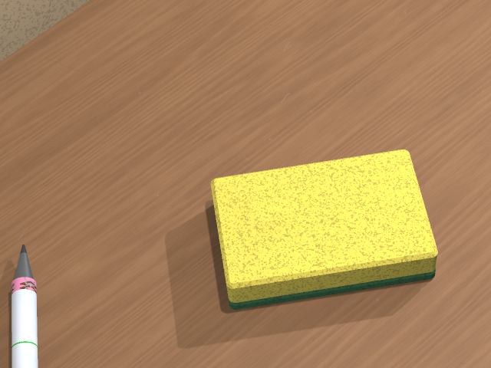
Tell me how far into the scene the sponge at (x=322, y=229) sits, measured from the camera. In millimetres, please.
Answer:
608
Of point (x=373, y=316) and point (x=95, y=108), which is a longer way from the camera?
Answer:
point (x=95, y=108)
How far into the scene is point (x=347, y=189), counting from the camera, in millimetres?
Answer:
622
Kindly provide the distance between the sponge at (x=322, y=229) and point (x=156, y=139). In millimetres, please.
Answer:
128
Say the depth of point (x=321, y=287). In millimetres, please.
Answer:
604
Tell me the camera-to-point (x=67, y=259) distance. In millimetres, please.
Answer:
636
